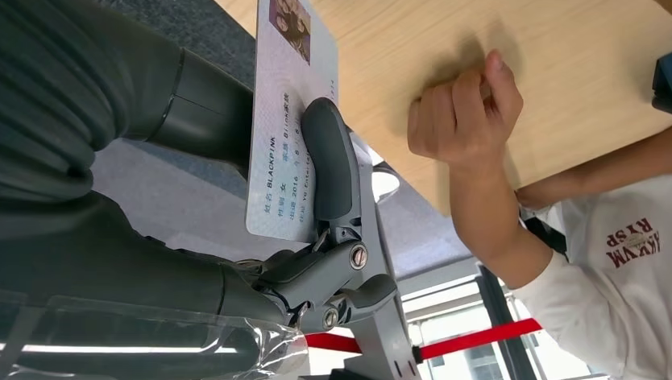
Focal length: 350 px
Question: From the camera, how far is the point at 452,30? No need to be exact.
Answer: about 29cm

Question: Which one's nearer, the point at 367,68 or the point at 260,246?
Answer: the point at 367,68

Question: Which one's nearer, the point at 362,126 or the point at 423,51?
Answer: the point at 423,51

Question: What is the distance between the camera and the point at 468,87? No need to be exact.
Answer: about 31cm

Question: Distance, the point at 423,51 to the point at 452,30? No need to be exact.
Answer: about 3cm

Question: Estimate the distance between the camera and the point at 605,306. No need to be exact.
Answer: about 61cm

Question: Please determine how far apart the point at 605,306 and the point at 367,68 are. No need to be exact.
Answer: about 63cm

